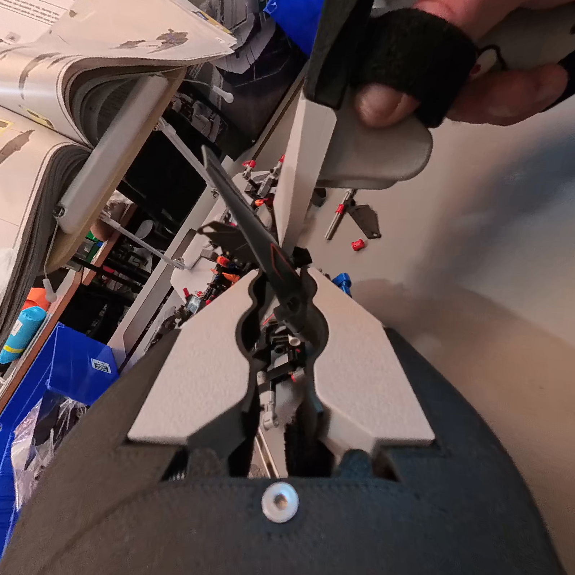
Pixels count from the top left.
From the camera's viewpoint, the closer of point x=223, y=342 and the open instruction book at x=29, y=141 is point x=223, y=342.
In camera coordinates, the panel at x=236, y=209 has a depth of 4.7 inches.
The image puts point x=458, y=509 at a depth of 2.0 inches.
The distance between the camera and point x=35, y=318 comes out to 61.4 inches.
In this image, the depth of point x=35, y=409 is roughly 18.8 inches.
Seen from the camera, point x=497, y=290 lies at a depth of 6.0 inches.
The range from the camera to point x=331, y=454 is 6.4 inches.
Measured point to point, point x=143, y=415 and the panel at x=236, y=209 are 3.2 inches apart.
